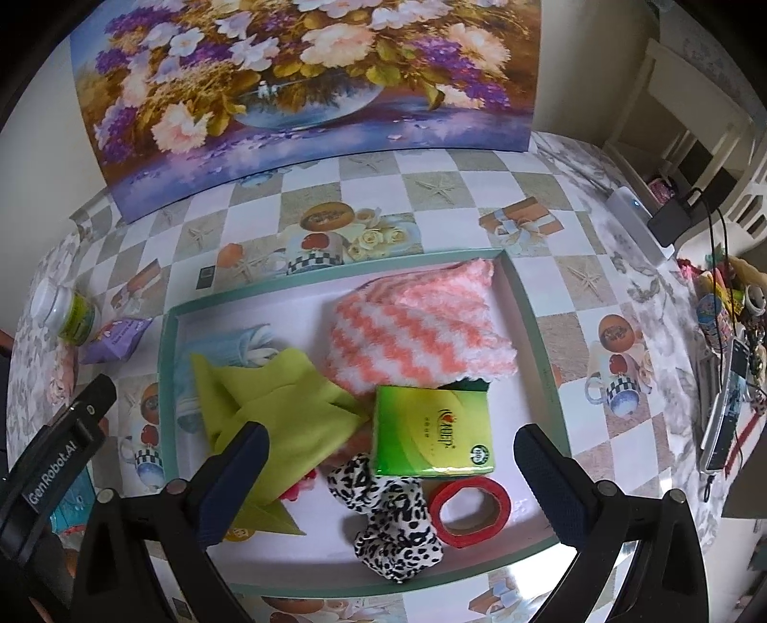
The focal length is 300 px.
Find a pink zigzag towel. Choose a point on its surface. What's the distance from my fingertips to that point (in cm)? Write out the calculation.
Where the fingertips would meet: at (390, 418), depth ≈ 12.9 cm
Pink zigzag towel: at (413, 329), depth ≈ 15.6 cm
Ahead = object depth - fingertip depth = 15.6 - 12.9 = 2.7 cm
Right of the fingertips ≈ 1.2 cm
Down from the fingertips ≈ -4.0 cm
Straight-line distance = sqrt(ahead^2 + right^2 + down^2) = sqrt(2.7^2 + 1.2^2 + (-4.0)^2) = 5.0 cm
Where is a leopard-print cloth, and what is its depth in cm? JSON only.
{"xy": [398, 544], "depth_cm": 14.0}
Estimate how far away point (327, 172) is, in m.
0.291
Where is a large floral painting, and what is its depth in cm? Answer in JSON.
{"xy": [424, 89], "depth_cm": 24.2}
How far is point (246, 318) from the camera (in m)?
0.226
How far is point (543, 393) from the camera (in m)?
0.193
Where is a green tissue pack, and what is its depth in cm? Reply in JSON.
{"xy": [427, 433], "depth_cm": 14.1}
